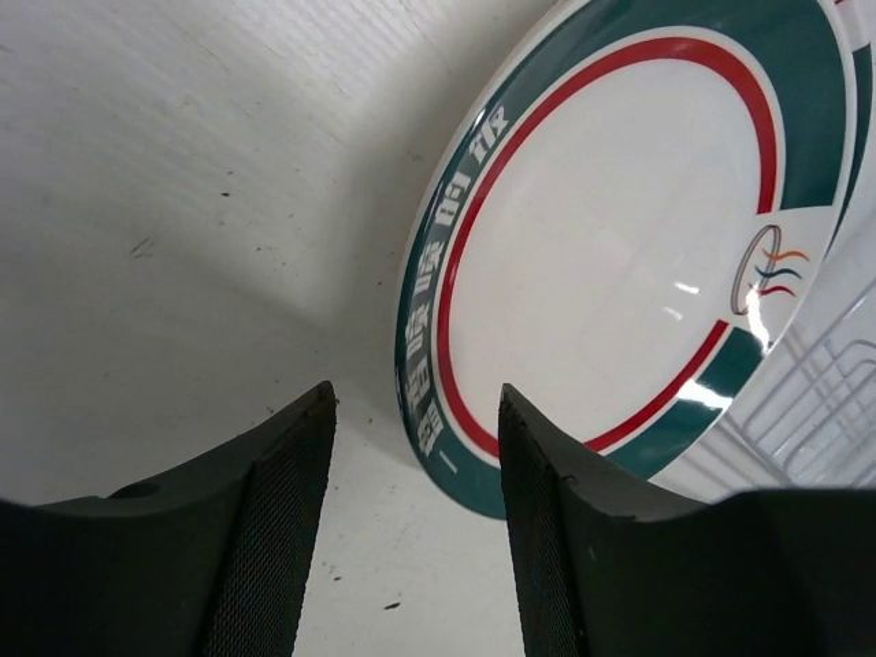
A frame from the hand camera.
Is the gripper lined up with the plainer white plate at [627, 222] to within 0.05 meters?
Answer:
no
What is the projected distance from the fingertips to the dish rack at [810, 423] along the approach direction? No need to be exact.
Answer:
Roughly 0.11 meters ahead of the tips.
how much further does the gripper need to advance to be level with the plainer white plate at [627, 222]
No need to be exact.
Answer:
0.08 meters from the fingertips.
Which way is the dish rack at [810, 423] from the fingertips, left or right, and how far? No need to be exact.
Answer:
Something like 0.27 meters to the right.
